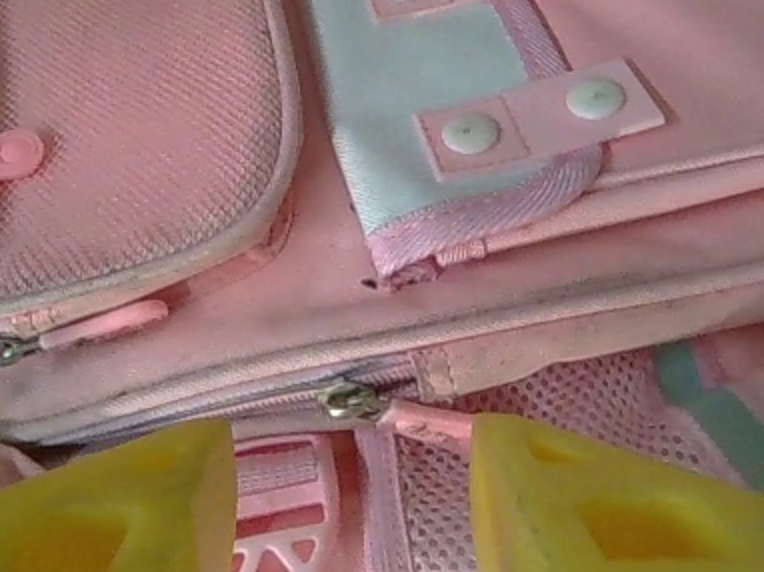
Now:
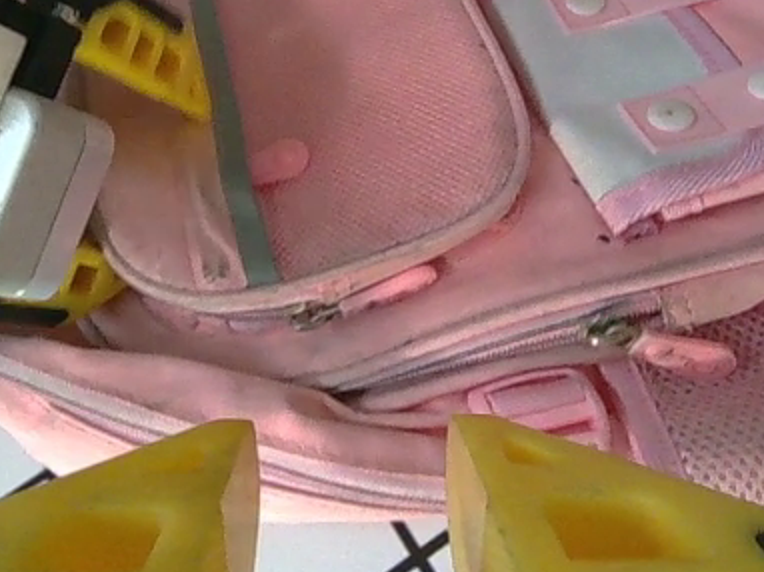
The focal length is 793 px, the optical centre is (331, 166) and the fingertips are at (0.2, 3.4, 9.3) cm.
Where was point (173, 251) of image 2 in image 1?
out of view
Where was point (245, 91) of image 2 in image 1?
out of view
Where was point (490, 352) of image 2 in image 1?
[214, 412]
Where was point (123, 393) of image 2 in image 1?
out of view
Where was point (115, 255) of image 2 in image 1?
out of view
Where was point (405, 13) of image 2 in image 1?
out of view
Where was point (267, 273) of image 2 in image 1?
out of view
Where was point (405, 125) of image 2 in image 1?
[156, 123]
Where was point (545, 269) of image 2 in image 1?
[291, 316]
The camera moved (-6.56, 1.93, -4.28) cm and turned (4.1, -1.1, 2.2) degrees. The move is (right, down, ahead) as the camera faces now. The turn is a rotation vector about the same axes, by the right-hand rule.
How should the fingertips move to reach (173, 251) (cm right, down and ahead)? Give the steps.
In image 1: out of view, so can't triangulate
Depth by eye ≈ 23.4 cm
Right of the camera = (x - centre x) * depth / focal length = (173 - 331) * 23.4 / 793 = -4.7 cm
Down from the camera = (y - centre y) * depth / focal length = (251 - 166) * 23.4 / 793 = 2.5 cm
Offset = (right, down, depth) - fingertips = (-4.7, 2.5, 23.4) - (0.2, 3.4, 9.3) = (-4.9, -0.9, 14.1) cm
Between the fingers? no
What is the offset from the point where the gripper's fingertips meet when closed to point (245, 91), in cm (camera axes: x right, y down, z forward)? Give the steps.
In image 1: out of view, so can't triangulate
Depth by eye ≈ 27.3 cm
Right of the camera = (x - centre x) * depth / focal length = (245 - 331) * 27.3 / 793 = -3.0 cm
Down from the camera = (y - centre y) * depth / focal length = (91 - 166) * 27.3 / 793 = -2.6 cm
Offset = (right, down, depth) - fingertips = (-3.0, -2.6, 27.3) - (0.2, 3.4, 9.3) = (-3.2, -6.0, 18.0) cm
Between the fingers? no
